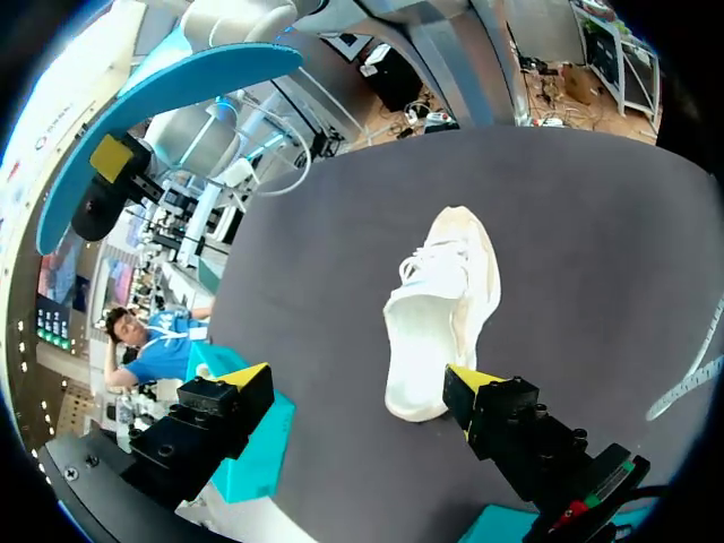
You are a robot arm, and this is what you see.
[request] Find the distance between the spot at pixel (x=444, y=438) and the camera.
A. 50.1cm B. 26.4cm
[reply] B.
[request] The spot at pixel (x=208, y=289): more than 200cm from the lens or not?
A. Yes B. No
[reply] B.
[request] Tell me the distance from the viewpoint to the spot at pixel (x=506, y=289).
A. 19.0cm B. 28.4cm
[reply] B.
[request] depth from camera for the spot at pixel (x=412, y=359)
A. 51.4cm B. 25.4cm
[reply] B.
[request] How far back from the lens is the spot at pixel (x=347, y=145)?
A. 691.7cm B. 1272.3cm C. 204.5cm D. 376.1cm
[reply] C.
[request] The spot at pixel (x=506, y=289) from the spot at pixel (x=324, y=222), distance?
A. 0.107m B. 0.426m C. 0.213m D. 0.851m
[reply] B.
